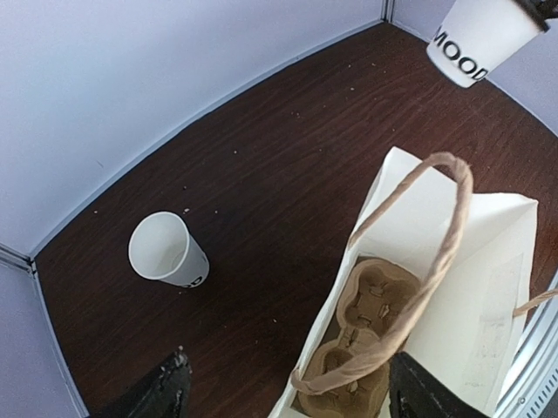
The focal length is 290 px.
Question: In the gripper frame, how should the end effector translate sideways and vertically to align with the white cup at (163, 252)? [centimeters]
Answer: Left by 17.9 cm and down by 12.0 cm

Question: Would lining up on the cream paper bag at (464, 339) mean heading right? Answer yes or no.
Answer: Yes

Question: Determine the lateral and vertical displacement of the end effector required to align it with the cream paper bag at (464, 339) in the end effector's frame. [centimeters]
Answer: Right by 12.7 cm and down by 6.5 cm

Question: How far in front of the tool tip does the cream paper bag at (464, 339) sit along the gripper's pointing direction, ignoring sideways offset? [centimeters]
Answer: Roughly 6.1 cm

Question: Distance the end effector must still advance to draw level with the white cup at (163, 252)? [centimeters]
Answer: Roughly 27.0 cm

